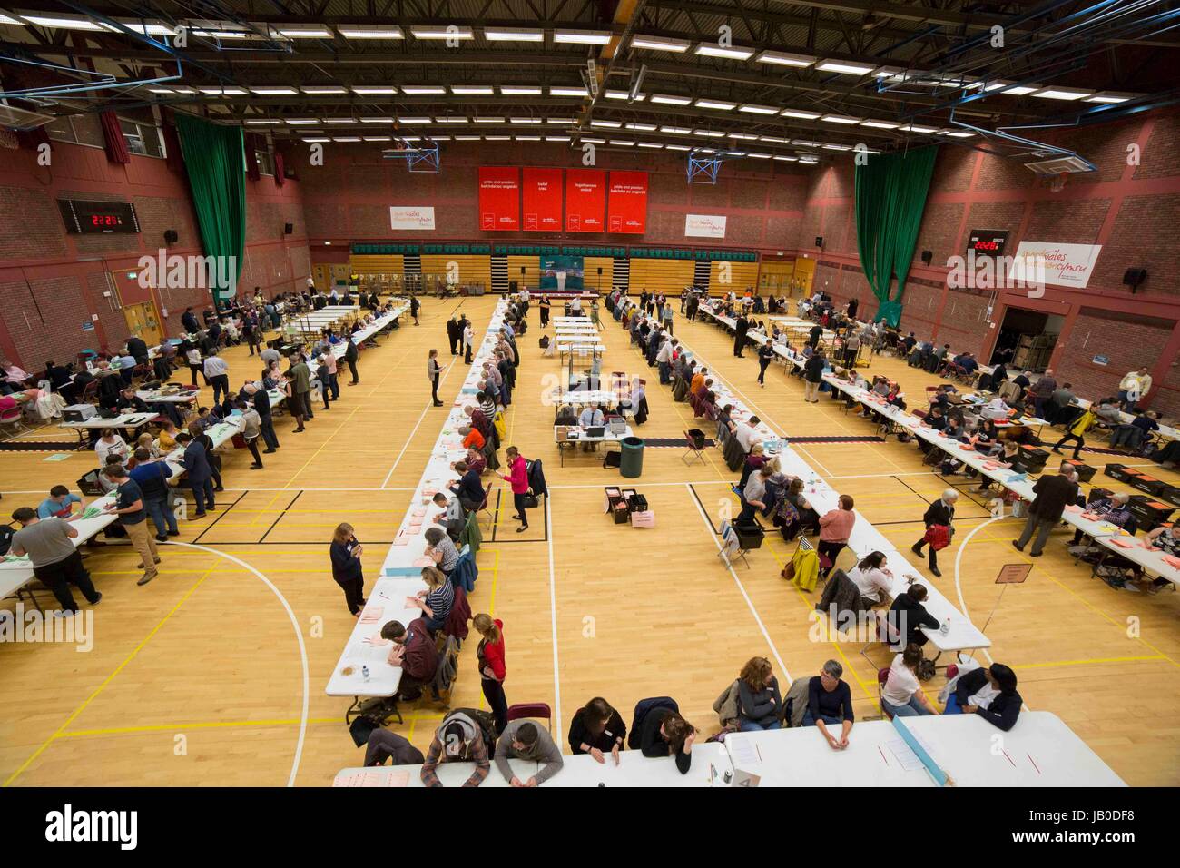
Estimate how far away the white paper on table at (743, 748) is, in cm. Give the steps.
Edge pixels: (726, 749), (759, 749)
Actual span ≈ 28.5 cm
Apparent span = 759 - 726 = 33 px
Focal length ≈ 520 px
Depth = focal length * actual span / apparent span = 520 * 28.5 / 33 = 449.1 cm
